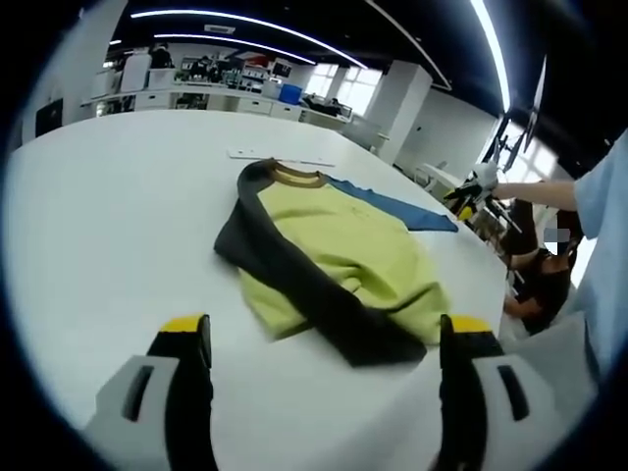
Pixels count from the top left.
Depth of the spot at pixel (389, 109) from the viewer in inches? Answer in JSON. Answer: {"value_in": 143.9}
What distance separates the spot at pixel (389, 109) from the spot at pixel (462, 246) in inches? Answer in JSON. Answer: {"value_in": 166.0}
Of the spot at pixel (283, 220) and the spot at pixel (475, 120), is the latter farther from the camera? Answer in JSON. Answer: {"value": true}
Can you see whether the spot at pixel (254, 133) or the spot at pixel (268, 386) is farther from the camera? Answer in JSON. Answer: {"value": "spot at pixel (254, 133)"}
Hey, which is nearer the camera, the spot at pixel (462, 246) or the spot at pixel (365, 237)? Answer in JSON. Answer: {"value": "spot at pixel (365, 237)"}
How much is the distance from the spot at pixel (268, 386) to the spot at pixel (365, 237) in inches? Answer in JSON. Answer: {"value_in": 9.5}
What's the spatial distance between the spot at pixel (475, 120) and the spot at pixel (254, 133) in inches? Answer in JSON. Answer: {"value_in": 200.1}
